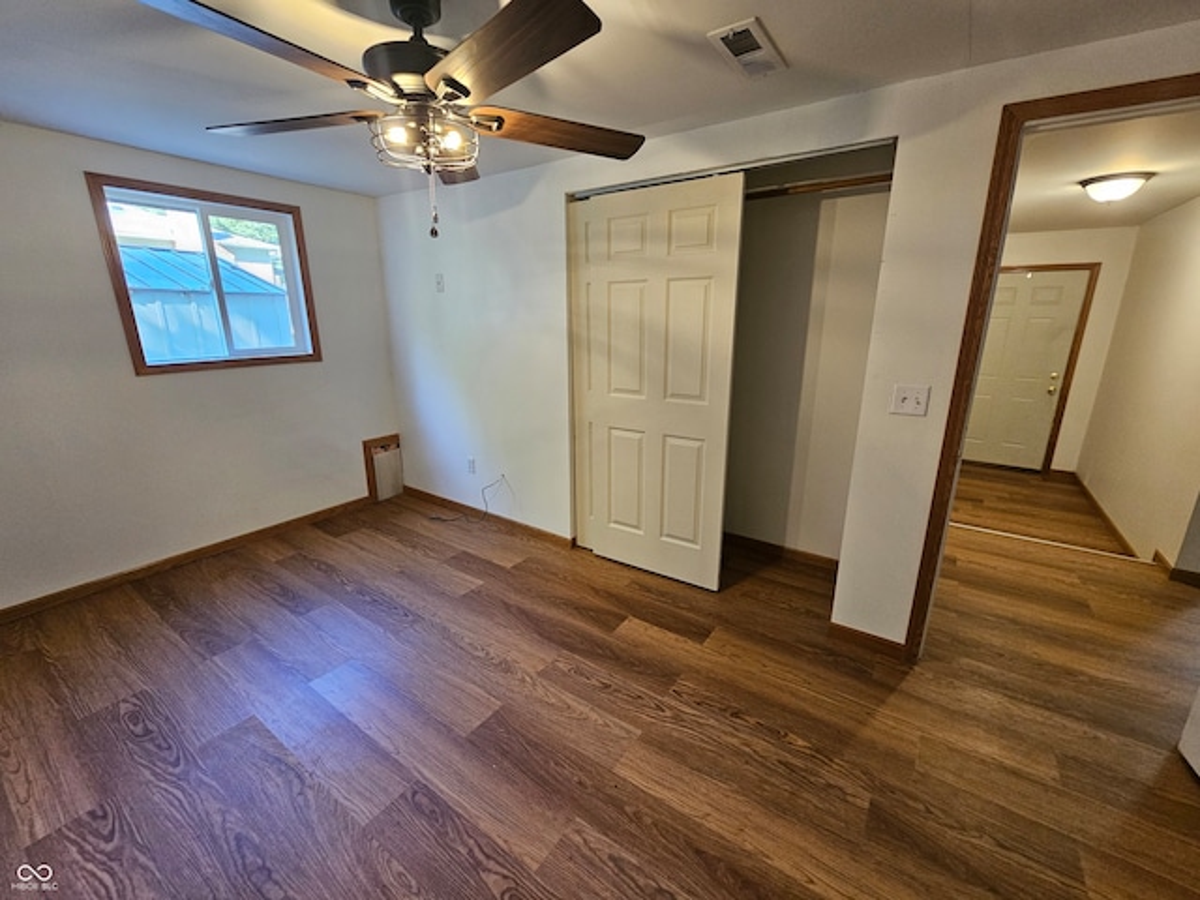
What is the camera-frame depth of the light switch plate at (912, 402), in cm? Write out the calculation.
Opposite edges: (890, 400), (929, 400)
Physical span across the line of sight ≈ 15.0 cm
Span in pixels = 929 − 890 = 39 px
Focal length ≈ 480 px
Distance from the camera = focal length × physical span / span in pixels = 480 × 15.0 / 39 = 184.6 cm
